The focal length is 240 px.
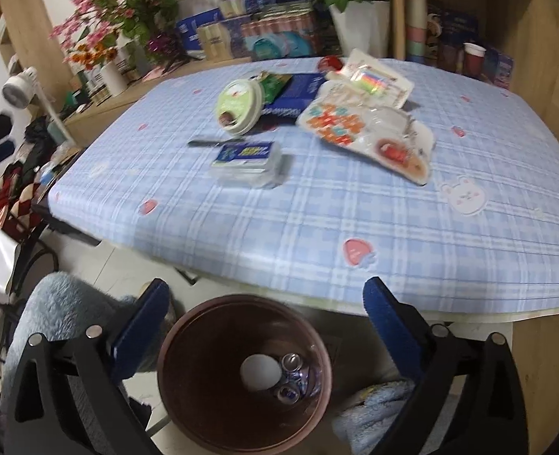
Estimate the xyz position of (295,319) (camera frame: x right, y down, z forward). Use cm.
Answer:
(2.3, 12.9, 32.6)

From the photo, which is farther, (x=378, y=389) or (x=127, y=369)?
(x=378, y=389)

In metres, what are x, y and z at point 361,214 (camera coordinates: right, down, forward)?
(0.079, -0.012, 0.224)

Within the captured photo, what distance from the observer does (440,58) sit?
45.0 centimetres

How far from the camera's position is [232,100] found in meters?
0.313

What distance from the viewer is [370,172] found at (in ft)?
0.829

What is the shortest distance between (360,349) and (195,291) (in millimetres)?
536

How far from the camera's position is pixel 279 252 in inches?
8.61

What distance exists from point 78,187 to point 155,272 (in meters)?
0.508

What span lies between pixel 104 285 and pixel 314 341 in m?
0.929

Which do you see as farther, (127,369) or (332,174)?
(332,174)

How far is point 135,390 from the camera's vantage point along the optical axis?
1.840 ft

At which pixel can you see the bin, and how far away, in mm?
(243,378), 449 mm

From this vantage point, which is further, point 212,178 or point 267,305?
point 267,305

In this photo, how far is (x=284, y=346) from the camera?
1.676 feet

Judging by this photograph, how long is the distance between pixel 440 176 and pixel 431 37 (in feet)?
2.181

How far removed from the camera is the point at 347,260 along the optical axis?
201 mm

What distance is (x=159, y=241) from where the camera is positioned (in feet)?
0.850
